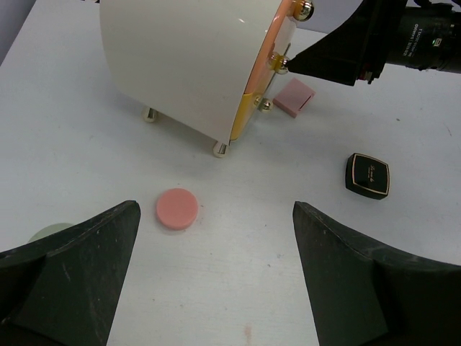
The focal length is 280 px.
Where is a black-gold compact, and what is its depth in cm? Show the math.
Location: (367, 173)
Edges: (346, 172), (389, 180)
Size in the image = sqrt((389 - 346)**2 + (180 - 172)**2) = 44 px
True size ~ 7.1 cm
Depth = focal length * true size / size in the image = 280 * 7.1 / 44 = 45.2 cm
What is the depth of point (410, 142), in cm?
52.5
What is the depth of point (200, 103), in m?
0.297
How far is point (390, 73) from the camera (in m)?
0.603
